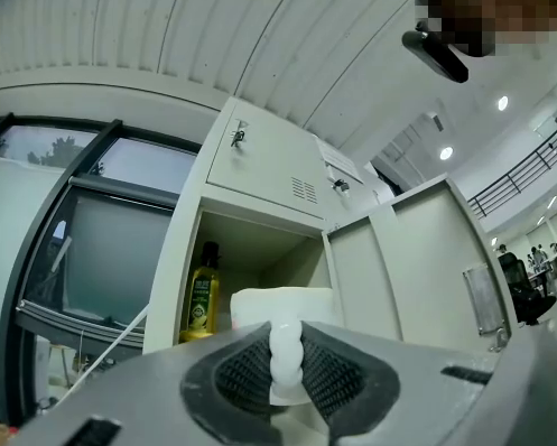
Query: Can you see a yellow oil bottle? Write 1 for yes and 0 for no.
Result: 1
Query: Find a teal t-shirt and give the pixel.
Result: I don't see a teal t-shirt.
